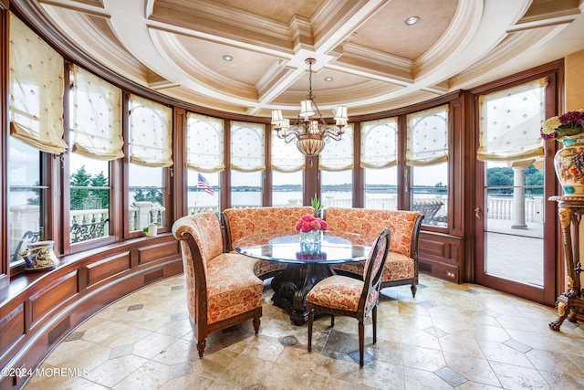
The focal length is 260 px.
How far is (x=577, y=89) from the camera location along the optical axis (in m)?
2.64

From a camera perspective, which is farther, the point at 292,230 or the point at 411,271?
the point at 292,230

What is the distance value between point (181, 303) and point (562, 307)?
3.82 metres

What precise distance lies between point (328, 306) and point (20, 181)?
8.79 feet

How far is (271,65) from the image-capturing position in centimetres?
349

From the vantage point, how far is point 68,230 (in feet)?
8.66

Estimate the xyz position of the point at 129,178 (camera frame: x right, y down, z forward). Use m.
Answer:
(-2.14, -0.22, 3.48)

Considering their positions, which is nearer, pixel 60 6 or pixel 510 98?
pixel 60 6

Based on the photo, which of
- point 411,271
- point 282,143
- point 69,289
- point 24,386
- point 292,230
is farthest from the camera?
point 282,143

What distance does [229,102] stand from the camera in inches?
169

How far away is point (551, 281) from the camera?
9.59 ft

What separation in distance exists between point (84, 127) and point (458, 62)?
13.5 feet

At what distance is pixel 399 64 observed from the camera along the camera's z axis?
3357 mm

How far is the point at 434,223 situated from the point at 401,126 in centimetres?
169

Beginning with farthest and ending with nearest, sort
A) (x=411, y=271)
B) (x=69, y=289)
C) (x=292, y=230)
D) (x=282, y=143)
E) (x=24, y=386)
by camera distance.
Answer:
(x=282, y=143)
(x=292, y=230)
(x=411, y=271)
(x=69, y=289)
(x=24, y=386)

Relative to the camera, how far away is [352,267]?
11.3 feet

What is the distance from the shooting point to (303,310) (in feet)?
8.45

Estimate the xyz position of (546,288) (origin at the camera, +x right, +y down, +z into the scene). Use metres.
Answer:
(2.84, 1.04, 2.96)

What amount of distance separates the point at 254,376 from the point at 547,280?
3324mm

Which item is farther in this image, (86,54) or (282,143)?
(282,143)

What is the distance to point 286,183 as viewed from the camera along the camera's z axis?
17.3ft

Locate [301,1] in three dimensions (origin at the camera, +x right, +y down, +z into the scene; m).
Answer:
(0.08, -1.68, 2.30)

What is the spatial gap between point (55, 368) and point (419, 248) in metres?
4.36
